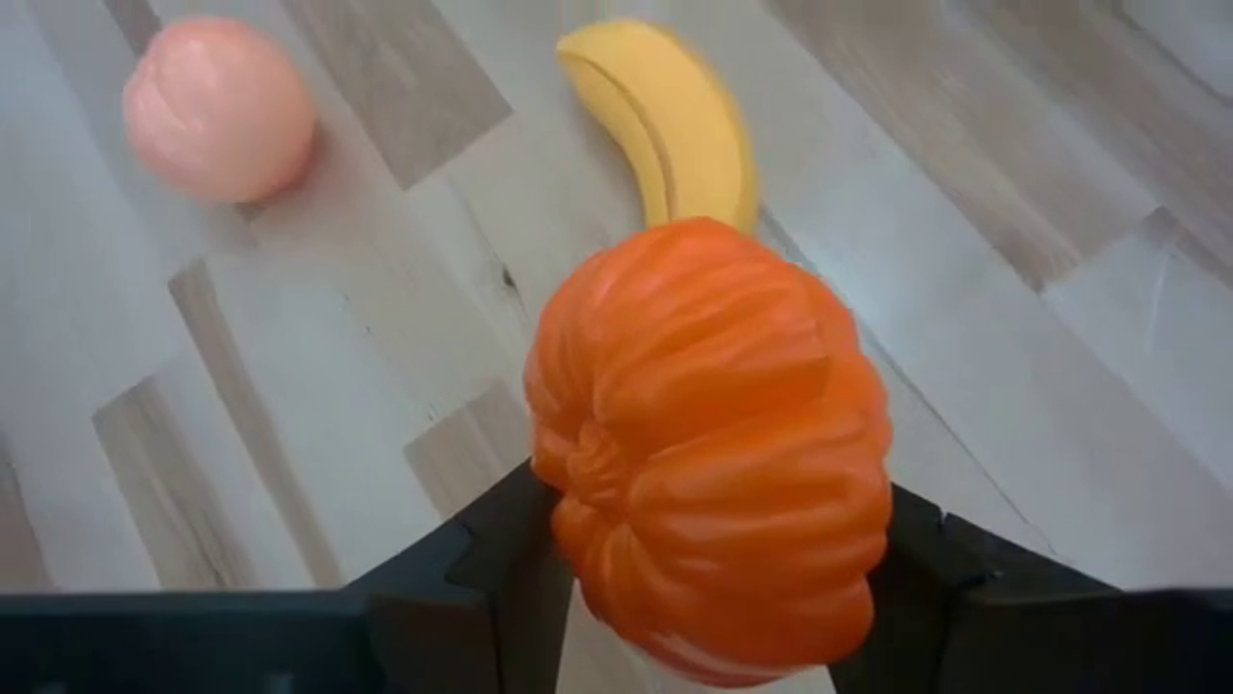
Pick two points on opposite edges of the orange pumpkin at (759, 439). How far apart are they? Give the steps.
Physical size ≈ 4.2 cm
Edges: (560, 500), (884, 401)
Size in pixels = sqrt((884 - 560)^2 + (500 - 401)^2) = 339 px
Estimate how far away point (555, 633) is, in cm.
8.8
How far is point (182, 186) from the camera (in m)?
0.193
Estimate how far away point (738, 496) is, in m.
0.065
